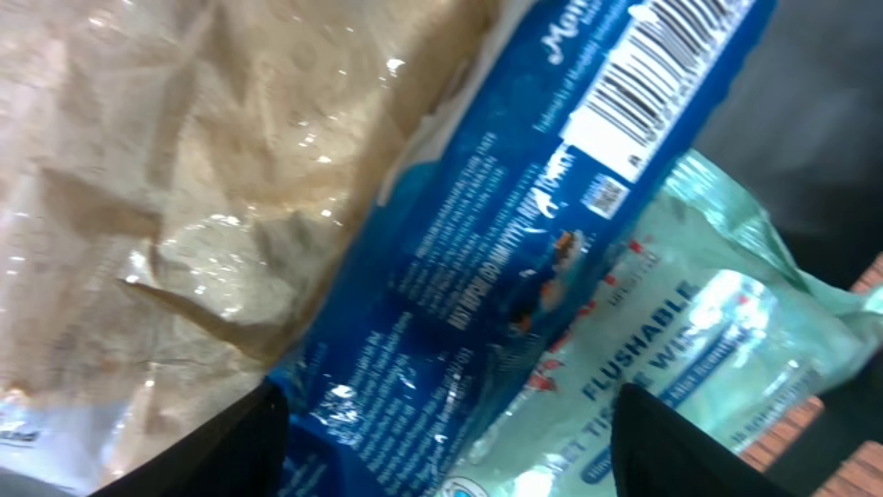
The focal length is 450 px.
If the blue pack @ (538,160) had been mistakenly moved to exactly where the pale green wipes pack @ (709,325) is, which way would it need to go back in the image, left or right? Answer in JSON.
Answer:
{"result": "left"}
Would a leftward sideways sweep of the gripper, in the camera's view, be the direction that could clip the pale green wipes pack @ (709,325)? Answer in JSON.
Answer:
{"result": "no"}
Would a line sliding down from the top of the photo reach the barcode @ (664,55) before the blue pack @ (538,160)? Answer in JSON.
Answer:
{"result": "yes"}
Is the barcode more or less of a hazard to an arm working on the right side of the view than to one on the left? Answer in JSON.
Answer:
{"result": "more"}
